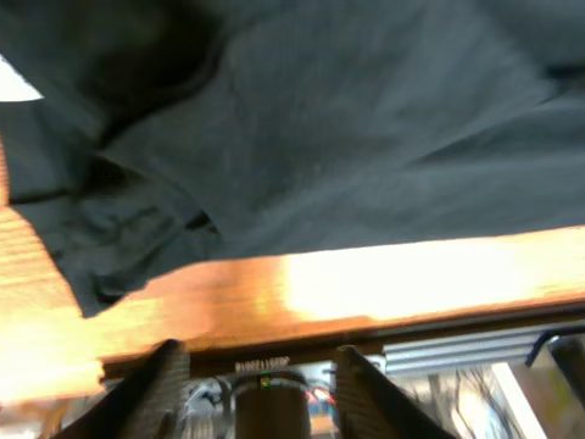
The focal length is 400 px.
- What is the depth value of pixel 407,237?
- 26.1 cm.
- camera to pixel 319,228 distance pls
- 24.7 cm, roughly.
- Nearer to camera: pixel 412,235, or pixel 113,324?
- Pixel 412,235, I think.
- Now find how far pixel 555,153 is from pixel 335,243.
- Estimated: 12.8 cm.
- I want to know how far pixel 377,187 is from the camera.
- Maybe 23.6 cm.
